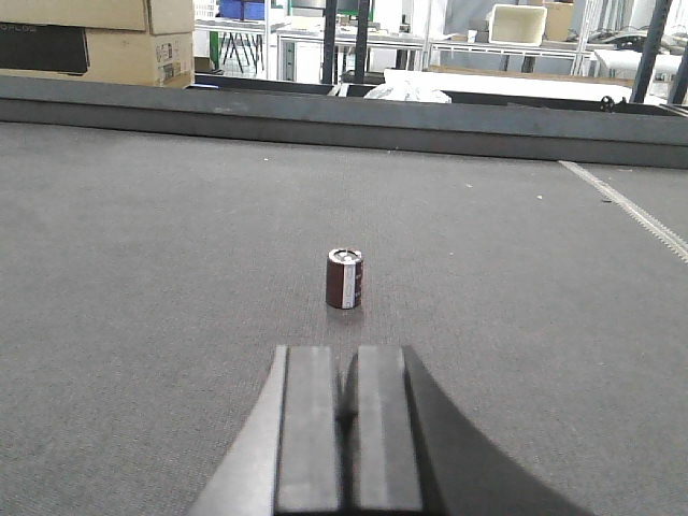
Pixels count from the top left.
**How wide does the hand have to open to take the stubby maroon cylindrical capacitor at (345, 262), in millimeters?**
Maybe 28 mm.

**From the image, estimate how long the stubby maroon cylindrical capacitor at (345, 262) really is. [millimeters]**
I'd say 49 mm.

